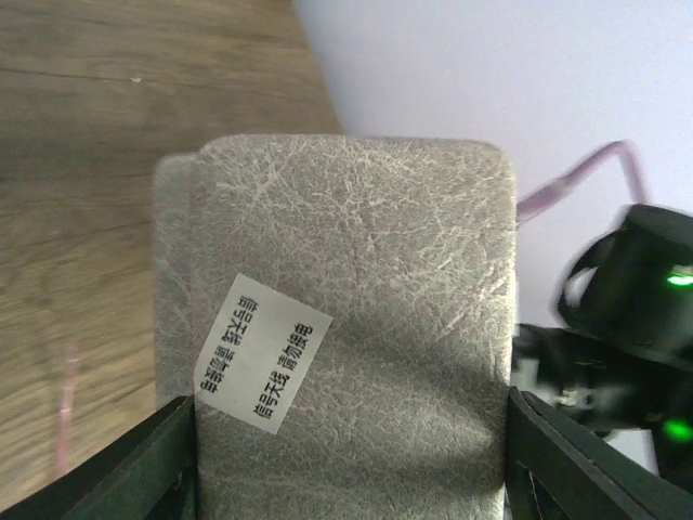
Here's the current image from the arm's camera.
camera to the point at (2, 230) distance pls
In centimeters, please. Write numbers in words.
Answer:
Twenty-five centimetres
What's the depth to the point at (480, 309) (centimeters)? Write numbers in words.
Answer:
Eight centimetres
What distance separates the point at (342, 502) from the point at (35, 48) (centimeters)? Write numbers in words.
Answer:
Thirty-seven centimetres
